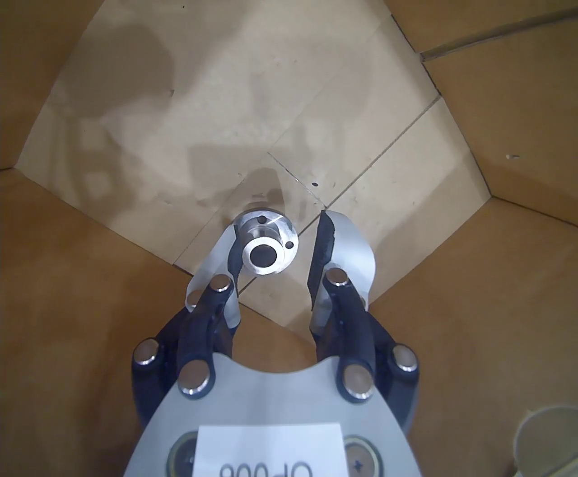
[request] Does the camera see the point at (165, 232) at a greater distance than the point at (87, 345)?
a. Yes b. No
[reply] a
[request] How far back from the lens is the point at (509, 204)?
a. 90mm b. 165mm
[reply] b
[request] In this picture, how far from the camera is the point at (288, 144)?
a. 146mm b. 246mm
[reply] a
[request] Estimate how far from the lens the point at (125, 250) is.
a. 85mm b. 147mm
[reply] b
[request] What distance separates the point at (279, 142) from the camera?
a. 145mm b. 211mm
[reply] a
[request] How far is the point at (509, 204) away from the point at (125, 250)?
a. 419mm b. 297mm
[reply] b
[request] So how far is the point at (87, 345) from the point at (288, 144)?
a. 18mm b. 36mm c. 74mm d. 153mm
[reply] d
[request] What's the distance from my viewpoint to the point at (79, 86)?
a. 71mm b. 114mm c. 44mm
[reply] b
